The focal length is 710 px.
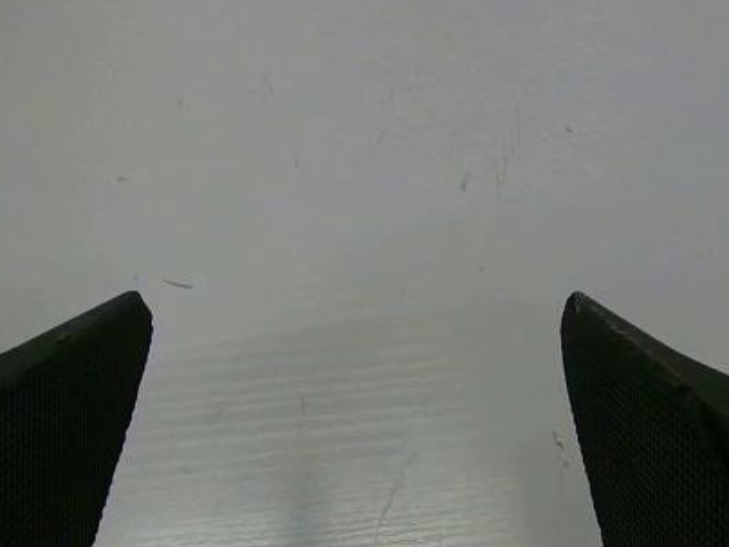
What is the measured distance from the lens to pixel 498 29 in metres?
0.30

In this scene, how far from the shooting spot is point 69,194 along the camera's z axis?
0.29m

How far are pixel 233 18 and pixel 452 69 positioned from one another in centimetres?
10.7

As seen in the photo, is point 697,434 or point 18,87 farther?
point 18,87

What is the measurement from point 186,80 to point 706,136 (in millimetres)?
218

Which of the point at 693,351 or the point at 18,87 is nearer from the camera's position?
the point at 693,351

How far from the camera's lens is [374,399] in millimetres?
239

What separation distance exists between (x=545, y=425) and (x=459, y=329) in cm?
4.2

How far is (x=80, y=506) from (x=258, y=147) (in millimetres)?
193

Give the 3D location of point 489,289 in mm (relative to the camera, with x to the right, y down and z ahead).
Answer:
(44, 6, 251)

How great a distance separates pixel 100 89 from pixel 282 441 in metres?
0.18

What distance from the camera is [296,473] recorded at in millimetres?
231

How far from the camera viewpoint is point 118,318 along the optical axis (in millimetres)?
132

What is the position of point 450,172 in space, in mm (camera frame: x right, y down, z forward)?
(33, -39, 274)

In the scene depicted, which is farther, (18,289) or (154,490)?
(18,289)

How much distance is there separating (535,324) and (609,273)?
0.03 m

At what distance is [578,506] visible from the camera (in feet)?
0.71

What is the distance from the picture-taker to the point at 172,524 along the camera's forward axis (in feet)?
0.75

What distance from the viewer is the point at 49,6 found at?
0.34 m

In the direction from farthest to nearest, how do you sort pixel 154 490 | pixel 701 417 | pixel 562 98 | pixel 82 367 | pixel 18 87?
pixel 18 87 > pixel 562 98 > pixel 154 490 > pixel 82 367 > pixel 701 417

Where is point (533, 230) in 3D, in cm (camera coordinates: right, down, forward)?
(6.2, -1.6, 25.9)

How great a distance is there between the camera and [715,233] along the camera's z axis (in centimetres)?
25.1

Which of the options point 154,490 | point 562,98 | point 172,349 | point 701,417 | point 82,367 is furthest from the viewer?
point 562,98
